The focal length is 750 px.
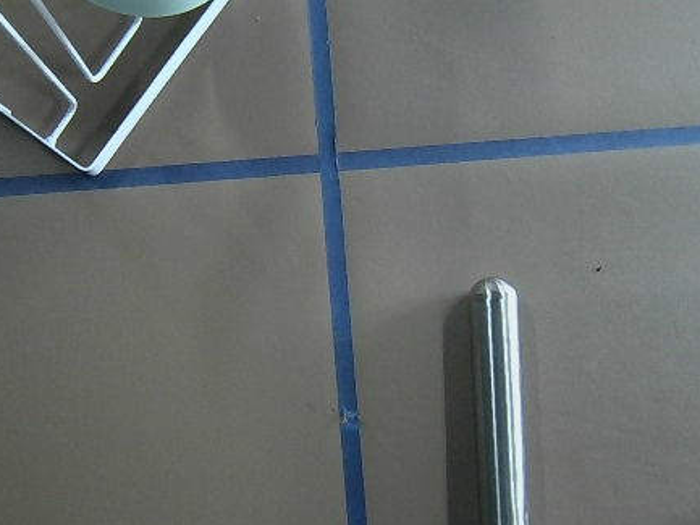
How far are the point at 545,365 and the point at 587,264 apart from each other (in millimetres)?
57

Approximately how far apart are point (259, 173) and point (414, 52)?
103mm

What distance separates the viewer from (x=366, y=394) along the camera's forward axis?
0.385 metres

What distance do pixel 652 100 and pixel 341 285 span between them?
0.190 m

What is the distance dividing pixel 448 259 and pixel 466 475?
0.367ft

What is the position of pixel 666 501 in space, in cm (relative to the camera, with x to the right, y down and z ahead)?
(16.3, 12.4, 39.3)

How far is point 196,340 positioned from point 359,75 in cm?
16.2

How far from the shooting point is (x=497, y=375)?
375mm

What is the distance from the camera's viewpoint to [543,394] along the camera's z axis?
0.393 meters

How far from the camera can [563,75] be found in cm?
40.8

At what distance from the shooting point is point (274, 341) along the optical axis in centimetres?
38.4

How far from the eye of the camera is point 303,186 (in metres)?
0.392

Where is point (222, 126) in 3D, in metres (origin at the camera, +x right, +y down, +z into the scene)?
(-0.066, -0.070, 0.391)

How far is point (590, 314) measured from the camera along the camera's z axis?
0.398 m

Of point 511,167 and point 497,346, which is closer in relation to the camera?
point 497,346

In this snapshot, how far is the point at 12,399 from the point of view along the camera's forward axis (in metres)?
0.370

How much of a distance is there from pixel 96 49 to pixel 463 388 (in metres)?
0.258

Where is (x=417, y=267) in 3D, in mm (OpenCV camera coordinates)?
(35, 3, 393)

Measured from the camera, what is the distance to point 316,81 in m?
0.397
